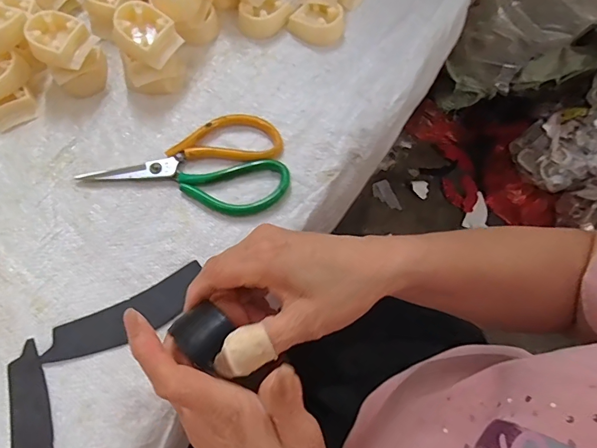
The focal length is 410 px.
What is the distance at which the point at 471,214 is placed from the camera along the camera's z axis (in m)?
1.21

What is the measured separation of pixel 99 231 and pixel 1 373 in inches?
5.41

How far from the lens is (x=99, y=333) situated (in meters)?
0.32

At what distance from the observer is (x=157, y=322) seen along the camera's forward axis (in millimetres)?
329

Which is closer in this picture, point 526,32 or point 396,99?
point 396,99

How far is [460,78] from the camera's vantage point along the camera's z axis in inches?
41.51

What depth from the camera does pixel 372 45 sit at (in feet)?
1.53

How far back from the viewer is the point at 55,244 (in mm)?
342

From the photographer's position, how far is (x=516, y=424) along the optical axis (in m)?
0.24

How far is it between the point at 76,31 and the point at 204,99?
136 mm

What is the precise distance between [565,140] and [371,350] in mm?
887

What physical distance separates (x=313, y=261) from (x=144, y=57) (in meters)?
0.27

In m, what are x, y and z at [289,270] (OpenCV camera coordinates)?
(-0.006, 0.026, 0.229)

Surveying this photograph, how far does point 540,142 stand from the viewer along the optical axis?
3.570 ft

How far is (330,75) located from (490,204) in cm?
95.3

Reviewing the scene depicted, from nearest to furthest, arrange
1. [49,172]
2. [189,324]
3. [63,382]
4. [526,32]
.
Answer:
1. [189,324]
2. [63,382]
3. [49,172]
4. [526,32]

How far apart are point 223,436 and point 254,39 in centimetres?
39.7

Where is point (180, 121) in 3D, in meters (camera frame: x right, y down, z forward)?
(-0.119, -0.103, 0.405)

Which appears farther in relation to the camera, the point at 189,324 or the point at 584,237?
the point at 584,237

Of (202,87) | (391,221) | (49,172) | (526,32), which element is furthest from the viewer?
(391,221)

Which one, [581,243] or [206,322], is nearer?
[206,322]

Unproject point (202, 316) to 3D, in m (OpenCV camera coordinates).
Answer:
(-0.059, 0.056, 0.246)

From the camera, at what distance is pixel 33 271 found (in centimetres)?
32.9
